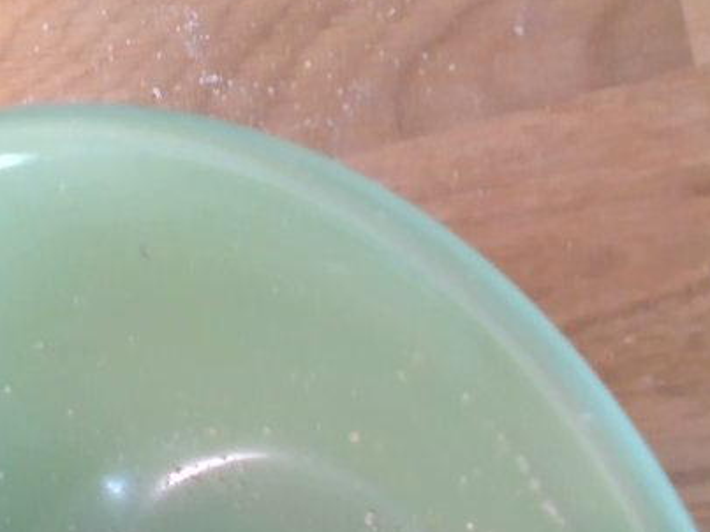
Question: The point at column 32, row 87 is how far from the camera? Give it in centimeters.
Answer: 22.3

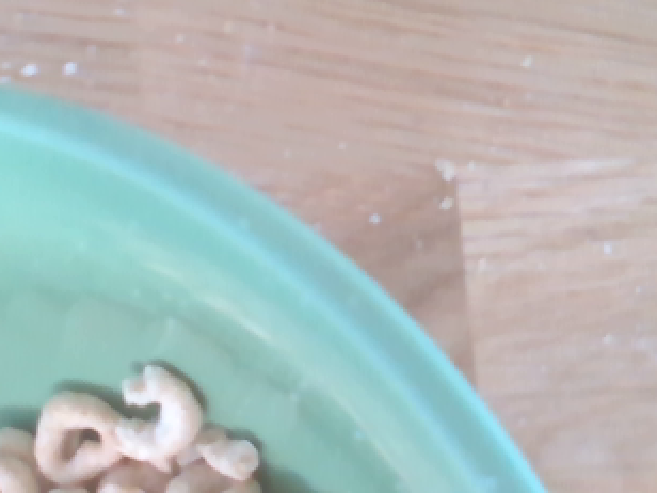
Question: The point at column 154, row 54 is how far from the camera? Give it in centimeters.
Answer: 21.2

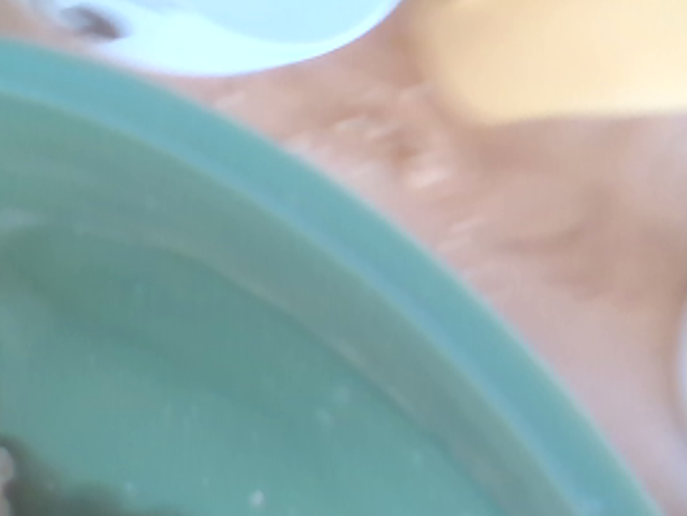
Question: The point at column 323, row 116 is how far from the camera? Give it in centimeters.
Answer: 44.8

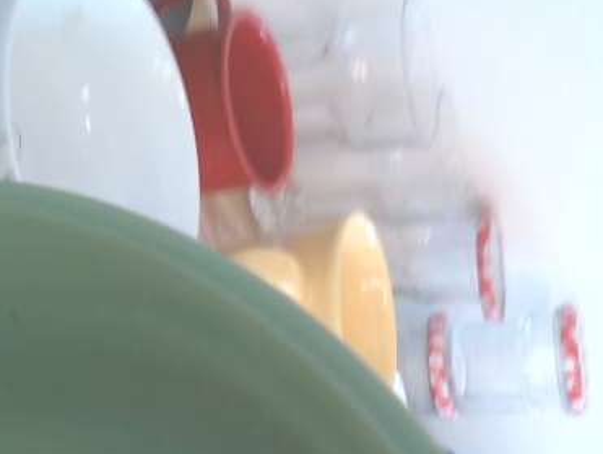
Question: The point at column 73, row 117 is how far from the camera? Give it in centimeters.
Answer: 41.5

